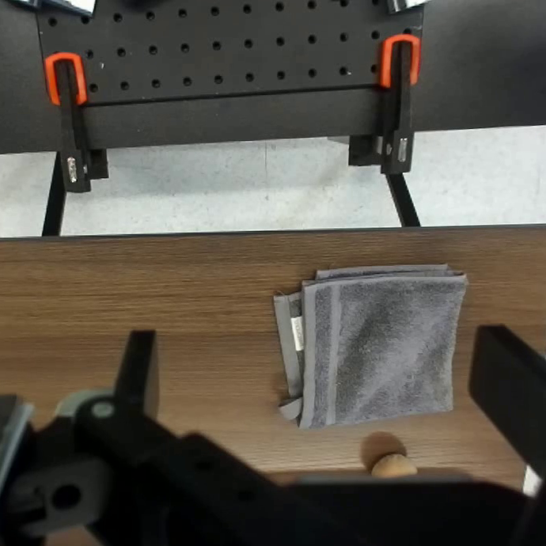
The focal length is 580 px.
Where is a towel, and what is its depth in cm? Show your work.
Position in the image: (385, 349)
Edge pixels: (282, 351), (455, 339)
Apparent size = sqrt((455 - 282)^2 + (351 - 339)^2) = 173 px
Actual size ≈ 17.5 cm
Depth = focal length * actual size / apparent size = 580 * 17.5 / 173 = 58.7 cm
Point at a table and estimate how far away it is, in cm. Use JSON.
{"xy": [212, 341], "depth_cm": 63.1}
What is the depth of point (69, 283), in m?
0.60
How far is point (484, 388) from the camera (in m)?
0.16
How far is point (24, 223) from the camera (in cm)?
134.9
